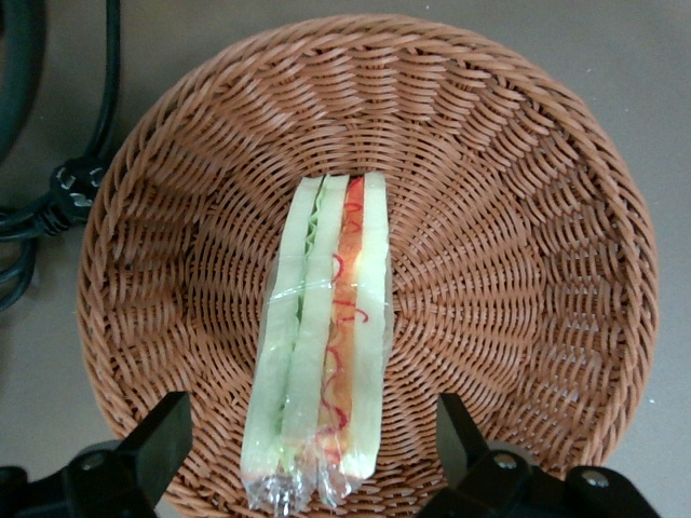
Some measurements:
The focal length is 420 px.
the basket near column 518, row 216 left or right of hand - right
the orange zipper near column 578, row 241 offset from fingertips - not in the image
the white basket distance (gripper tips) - no white basket visible
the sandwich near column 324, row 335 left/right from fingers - right 0.003 meters
